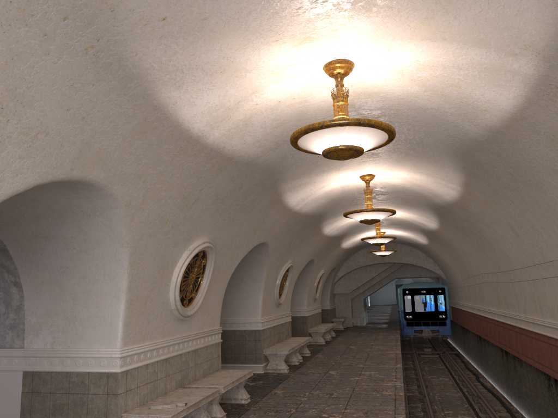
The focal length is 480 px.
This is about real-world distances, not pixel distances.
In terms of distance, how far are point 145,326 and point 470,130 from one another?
467cm

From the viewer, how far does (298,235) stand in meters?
12.1

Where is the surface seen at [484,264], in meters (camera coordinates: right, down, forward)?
(5.18, 1.41, 12.17)

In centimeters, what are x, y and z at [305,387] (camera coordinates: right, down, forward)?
(52, 344, 928)

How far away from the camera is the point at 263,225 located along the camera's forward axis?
9271 mm

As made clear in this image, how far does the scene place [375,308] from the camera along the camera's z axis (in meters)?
48.2

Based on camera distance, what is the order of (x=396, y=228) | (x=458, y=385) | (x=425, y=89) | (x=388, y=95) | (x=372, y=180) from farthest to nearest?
(x=396, y=228), (x=458, y=385), (x=372, y=180), (x=388, y=95), (x=425, y=89)

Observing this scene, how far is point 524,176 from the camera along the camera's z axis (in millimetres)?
6045

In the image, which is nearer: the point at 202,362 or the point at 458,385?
the point at 202,362

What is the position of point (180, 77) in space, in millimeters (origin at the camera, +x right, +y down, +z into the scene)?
(-844, -1133, 4145)

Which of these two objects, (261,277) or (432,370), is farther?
(432,370)

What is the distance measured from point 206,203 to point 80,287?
1907mm

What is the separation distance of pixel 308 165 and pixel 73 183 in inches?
167

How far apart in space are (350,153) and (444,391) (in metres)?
12.0

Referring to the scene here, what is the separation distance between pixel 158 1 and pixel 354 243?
17.2 m

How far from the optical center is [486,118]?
207 inches

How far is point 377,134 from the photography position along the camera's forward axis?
14.5 ft

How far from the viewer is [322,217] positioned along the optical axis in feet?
40.0

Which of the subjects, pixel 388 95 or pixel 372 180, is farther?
pixel 372 180

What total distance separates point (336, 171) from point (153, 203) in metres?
4.13

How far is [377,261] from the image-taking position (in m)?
23.1

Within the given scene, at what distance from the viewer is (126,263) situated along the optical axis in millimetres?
5494

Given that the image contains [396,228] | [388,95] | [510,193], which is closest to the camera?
[388,95]
